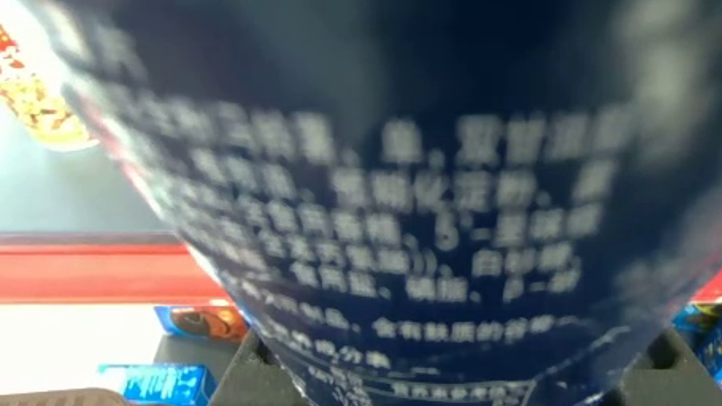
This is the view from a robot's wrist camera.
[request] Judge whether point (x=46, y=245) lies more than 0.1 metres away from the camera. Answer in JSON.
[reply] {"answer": true}
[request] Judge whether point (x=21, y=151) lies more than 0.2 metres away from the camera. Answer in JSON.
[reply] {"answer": true}
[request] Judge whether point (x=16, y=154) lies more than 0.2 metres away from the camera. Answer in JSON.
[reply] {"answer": true}
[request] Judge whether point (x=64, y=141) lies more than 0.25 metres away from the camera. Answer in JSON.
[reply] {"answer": true}
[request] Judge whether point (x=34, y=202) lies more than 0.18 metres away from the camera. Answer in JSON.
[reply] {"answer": true}
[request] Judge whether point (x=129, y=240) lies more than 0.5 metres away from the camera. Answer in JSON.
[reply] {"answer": false}
